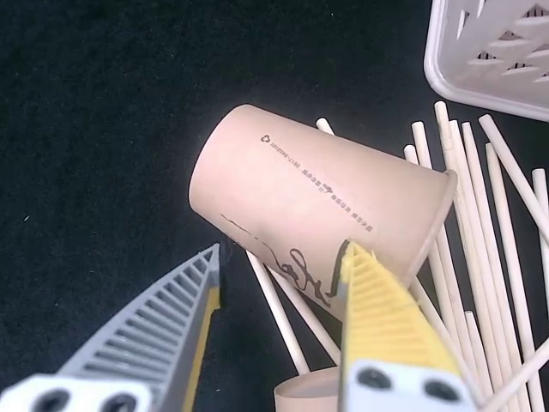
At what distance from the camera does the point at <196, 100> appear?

approximately 0.195 m

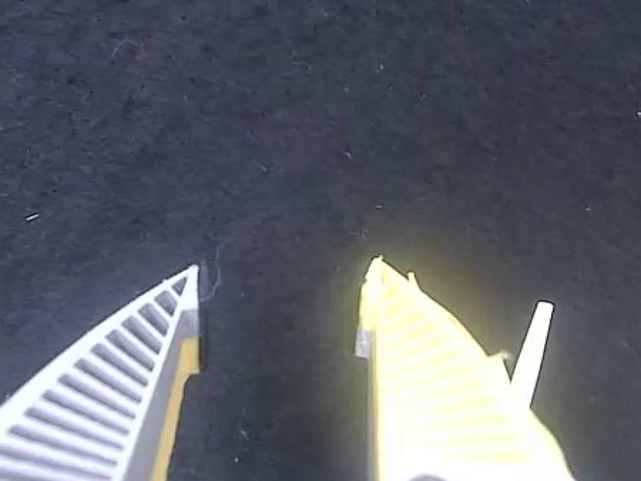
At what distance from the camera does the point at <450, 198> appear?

approximately 0.187 m

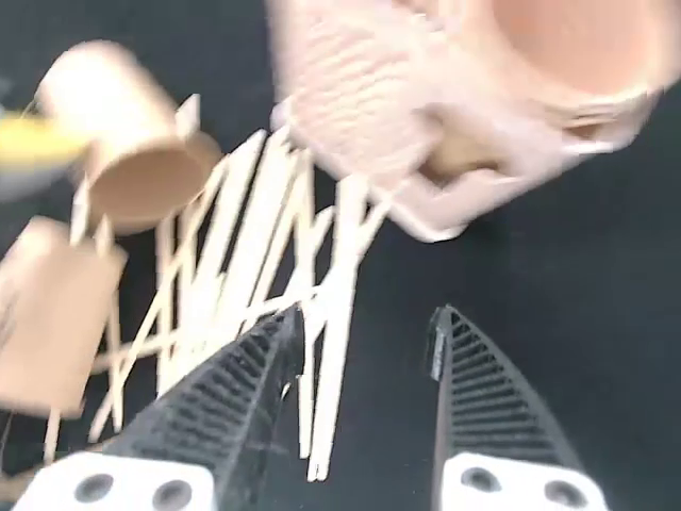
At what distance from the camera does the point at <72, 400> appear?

approximately 0.264 m

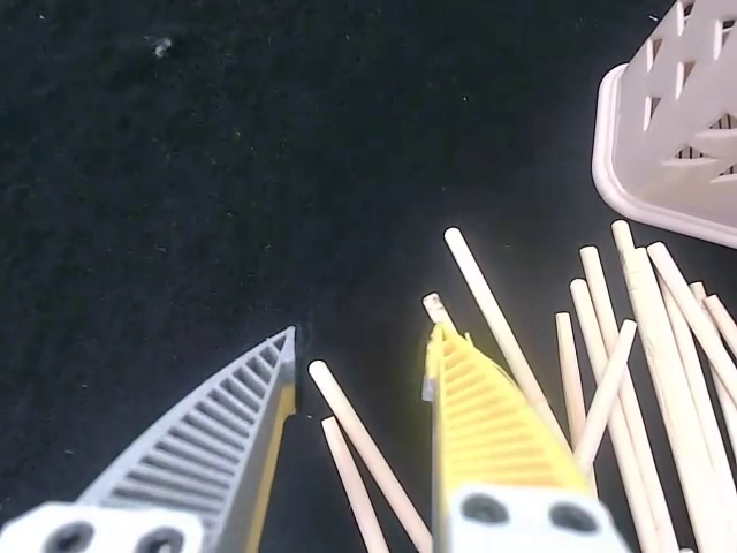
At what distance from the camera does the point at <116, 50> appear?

approximately 0.190 m

